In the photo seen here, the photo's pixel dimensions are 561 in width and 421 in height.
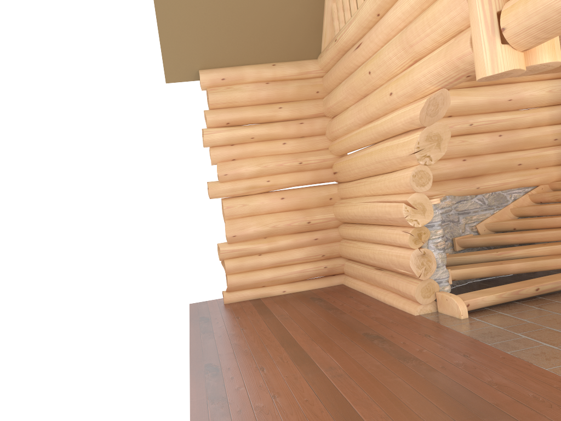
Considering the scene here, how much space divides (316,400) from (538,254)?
15.5 ft

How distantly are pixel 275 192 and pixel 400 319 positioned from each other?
3.86m

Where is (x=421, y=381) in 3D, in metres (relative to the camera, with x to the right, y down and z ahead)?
(1.25, 1.52, 4.32)

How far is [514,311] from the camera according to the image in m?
6.05

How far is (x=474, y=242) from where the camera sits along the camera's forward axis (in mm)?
7755

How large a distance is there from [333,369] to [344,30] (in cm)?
534

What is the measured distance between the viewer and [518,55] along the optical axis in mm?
4182

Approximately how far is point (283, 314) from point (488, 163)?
4152 mm

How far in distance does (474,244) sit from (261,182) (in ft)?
12.8

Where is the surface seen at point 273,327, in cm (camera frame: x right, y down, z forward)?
(-10, 166, 690)

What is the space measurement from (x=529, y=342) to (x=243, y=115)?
19.9 ft

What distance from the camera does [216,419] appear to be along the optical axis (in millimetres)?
4107

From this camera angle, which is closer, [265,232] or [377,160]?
[377,160]

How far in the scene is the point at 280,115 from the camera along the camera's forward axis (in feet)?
30.2

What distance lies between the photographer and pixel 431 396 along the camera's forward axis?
3.99 meters

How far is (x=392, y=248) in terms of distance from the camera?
7.11 metres

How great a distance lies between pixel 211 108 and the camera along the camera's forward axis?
907cm

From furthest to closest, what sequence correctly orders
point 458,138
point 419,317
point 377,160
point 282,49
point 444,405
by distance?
point 282,49 → point 458,138 → point 377,160 → point 419,317 → point 444,405

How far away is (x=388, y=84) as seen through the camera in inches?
255

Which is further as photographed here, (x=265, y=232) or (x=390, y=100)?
(x=265, y=232)

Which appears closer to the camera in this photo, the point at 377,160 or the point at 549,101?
the point at 377,160

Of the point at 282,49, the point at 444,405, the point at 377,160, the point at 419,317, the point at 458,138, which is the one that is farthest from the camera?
the point at 282,49

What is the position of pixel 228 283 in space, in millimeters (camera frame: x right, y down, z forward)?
(-974, 1361, 9041)
